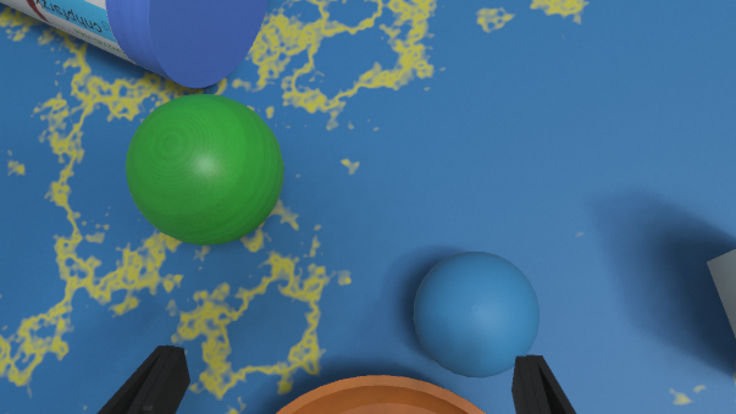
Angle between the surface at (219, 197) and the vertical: 40°
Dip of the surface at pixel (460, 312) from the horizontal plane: 11°
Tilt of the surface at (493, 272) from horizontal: 39°
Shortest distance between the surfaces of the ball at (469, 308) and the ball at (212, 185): 4.7cm
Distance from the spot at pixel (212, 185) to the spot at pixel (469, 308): 7.1cm
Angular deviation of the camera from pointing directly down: 18°
